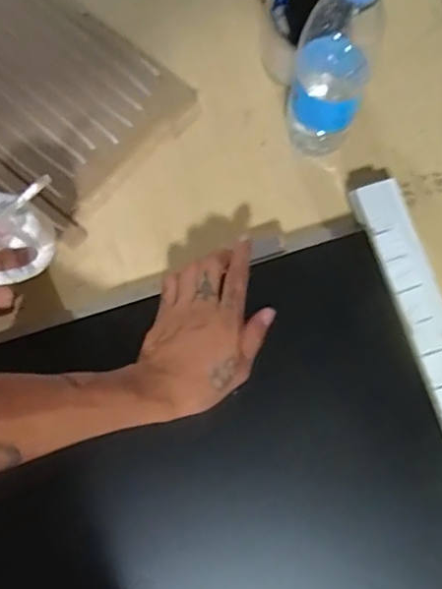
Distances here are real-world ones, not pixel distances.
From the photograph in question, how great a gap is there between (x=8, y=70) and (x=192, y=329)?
367mm

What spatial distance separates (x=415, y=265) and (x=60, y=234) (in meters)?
0.345

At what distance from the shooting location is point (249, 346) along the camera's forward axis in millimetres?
477

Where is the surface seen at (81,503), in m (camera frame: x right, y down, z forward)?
(-0.128, 0.194, 0.506)

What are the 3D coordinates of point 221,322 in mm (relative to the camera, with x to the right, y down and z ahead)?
(1, 25, 455)

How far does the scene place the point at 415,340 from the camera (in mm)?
488

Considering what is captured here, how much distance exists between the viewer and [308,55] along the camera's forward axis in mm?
512

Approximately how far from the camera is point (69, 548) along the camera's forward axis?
48.8 cm

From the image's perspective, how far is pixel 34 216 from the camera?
0.449 m

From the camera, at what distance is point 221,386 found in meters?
0.459

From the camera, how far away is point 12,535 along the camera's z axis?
1.603ft

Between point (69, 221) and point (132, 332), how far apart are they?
144 millimetres

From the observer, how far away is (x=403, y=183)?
58.0cm

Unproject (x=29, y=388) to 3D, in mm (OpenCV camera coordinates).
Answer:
(-134, 68, 396)

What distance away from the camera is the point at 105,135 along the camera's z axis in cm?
60.0
